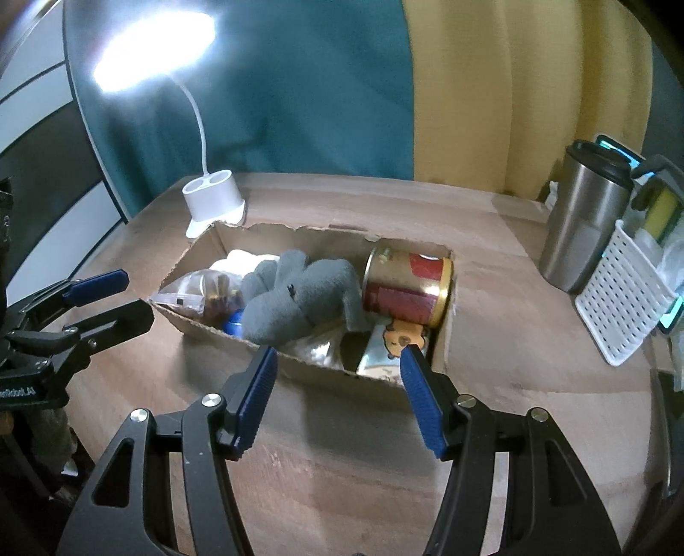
the torn cardboard box seen at [329, 372] depth (from camera):
14.9 cm
depth difference (the grey plush toy seen at [295, 300] farther than the spot at pixel [238, 401]):
11.4 cm
the spot at pixel [370, 415] vs the spot at pixel [385, 116] farther:
the spot at pixel [385, 116]
which farther the printed packet seen at [385, 351] vs the spot at pixel [145, 285]:
the spot at pixel [145, 285]
